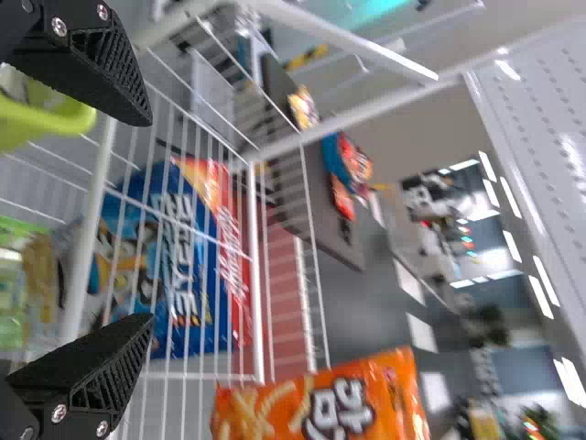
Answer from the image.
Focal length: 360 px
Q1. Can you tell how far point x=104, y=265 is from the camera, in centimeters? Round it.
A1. approximately 46 cm

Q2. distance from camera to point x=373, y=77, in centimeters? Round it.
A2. approximately 188 cm

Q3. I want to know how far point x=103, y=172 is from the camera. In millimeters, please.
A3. approximately 339 mm

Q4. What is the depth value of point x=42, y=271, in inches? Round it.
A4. approximately 19 in

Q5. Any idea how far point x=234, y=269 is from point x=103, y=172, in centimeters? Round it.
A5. approximately 22 cm

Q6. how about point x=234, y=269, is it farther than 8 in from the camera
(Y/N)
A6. Y

